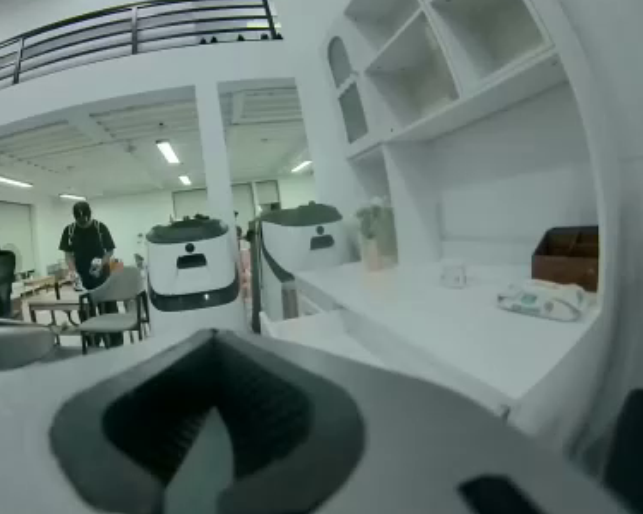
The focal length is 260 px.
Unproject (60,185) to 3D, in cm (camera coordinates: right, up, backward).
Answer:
(-478.0, 118.9, -307.4)

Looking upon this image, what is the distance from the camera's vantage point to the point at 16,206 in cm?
301.3

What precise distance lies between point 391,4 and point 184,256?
5.329 feet

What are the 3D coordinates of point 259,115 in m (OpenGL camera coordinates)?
(-0.764, 1.977, -3.227)

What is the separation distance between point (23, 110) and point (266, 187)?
4228 mm

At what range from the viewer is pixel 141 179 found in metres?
3.762

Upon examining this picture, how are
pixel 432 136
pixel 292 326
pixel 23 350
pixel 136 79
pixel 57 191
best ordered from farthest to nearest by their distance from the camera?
pixel 57 191, pixel 136 79, pixel 432 136, pixel 292 326, pixel 23 350

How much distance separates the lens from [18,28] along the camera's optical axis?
82.2 centimetres

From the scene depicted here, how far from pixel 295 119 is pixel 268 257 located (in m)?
2.813

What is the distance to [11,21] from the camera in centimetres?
72.6

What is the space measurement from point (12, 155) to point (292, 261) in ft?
14.253

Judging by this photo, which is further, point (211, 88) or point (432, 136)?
point (211, 88)

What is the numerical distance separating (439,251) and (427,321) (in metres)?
0.637

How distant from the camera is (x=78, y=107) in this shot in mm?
1369

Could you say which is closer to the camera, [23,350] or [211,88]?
[23,350]

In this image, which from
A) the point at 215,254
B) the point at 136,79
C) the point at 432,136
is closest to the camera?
the point at 432,136

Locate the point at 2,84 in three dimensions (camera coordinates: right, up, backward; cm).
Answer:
(-327.9, 179.7, -94.1)

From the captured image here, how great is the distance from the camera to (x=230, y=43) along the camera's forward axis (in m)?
1.829

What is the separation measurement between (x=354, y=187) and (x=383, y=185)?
155mm

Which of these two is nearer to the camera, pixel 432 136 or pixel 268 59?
pixel 432 136

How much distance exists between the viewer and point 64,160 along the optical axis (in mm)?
2480

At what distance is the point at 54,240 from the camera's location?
3628 mm

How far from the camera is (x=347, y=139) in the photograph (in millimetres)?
1218
